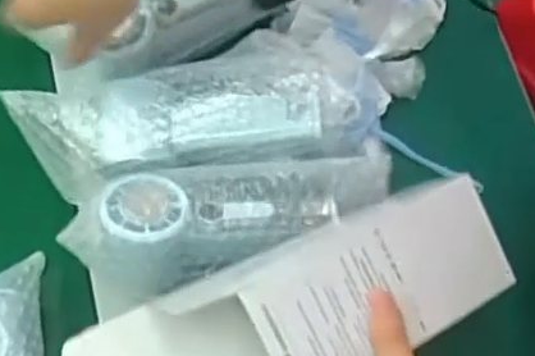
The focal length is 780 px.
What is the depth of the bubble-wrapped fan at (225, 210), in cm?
49.5
